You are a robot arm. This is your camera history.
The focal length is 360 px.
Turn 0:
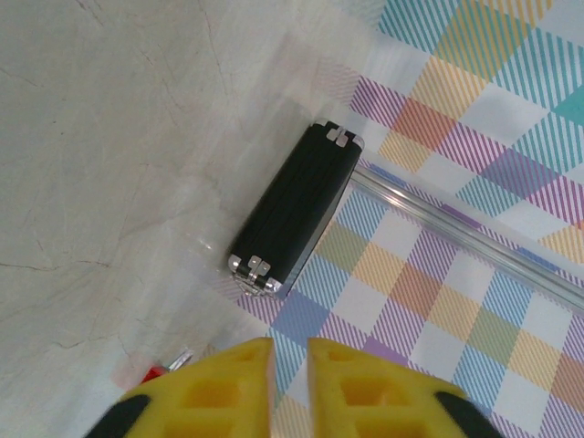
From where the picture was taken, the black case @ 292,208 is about 39 centimetres away.
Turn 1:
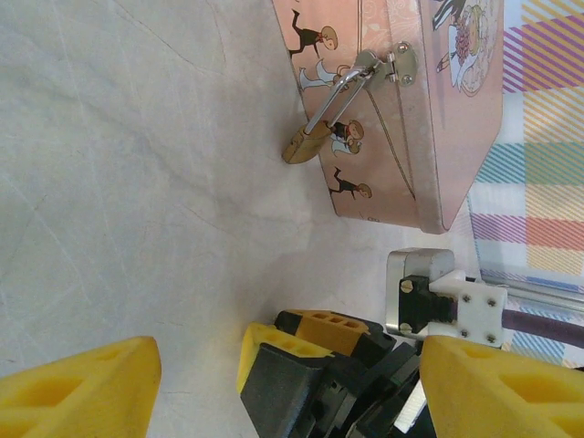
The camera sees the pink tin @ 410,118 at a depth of 20 centimetres.
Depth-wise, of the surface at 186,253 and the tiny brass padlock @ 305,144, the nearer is the surface at 186,253.
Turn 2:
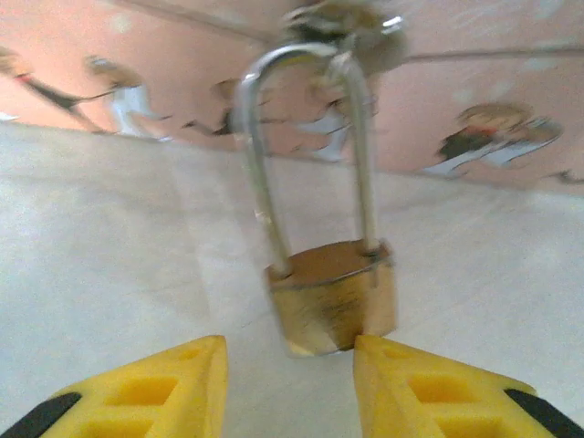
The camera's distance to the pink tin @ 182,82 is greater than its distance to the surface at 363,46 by 2 centimetres.
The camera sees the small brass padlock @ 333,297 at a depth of 8 centimetres.
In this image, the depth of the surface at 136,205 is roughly 11 centimetres.
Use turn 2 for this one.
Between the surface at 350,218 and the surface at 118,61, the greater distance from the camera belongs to the surface at 350,218.
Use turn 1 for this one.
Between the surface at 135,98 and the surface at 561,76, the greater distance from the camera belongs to the surface at 561,76.
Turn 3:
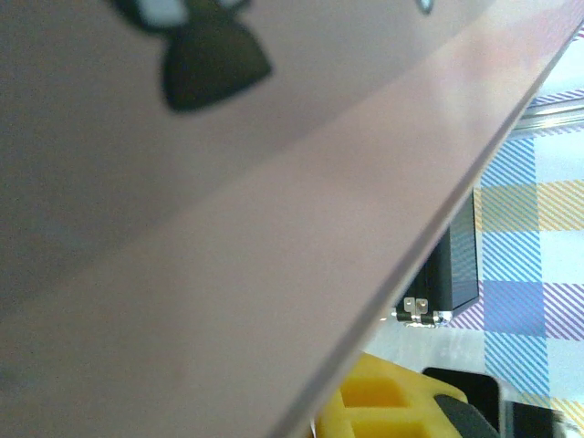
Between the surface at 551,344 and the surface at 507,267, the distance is 13 centimetres.
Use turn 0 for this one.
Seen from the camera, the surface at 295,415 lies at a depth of 64 centimetres.
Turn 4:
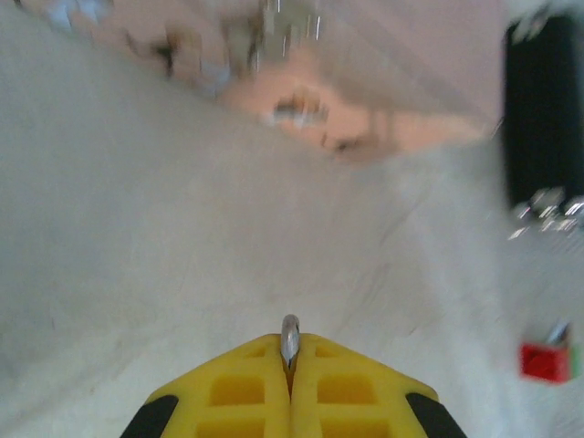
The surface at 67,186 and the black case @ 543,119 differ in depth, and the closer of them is the surface at 67,186.
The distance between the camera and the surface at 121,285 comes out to 14 centimetres.
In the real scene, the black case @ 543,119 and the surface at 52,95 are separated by 39 centimetres, point to point.
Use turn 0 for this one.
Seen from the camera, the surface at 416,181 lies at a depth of 74 centimetres.
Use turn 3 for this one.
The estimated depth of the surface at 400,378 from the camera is 7 centimetres.
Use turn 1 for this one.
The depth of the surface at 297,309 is 25 centimetres.
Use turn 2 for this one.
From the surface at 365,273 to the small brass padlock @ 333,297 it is 1 centimetre.
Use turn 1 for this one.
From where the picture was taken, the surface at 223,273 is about 21 centimetres away.
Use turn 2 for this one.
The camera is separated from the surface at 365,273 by 8 centimetres.
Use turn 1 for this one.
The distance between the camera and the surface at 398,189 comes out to 24 centimetres.
